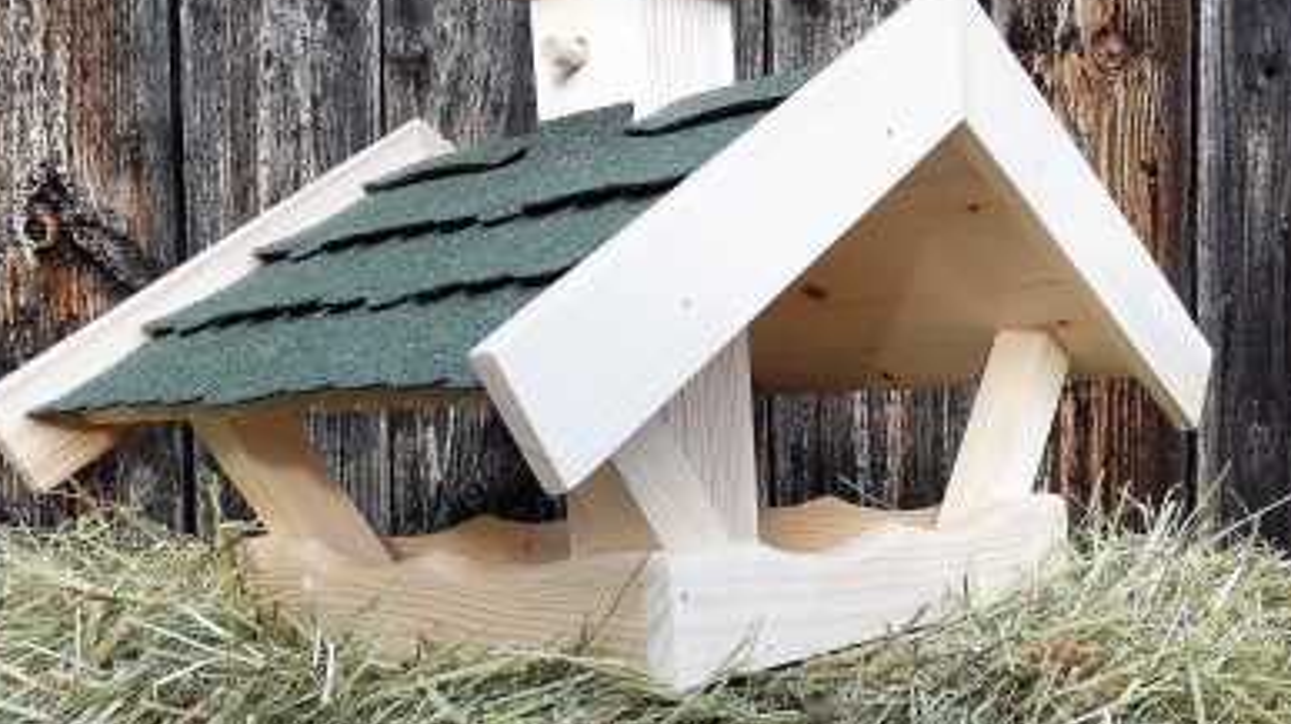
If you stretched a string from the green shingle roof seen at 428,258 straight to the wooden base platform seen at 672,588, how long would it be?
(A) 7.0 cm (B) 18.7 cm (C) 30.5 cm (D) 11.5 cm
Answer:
B
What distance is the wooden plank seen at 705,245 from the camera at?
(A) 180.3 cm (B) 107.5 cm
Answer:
B
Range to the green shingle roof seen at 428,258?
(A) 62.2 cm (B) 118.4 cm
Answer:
B
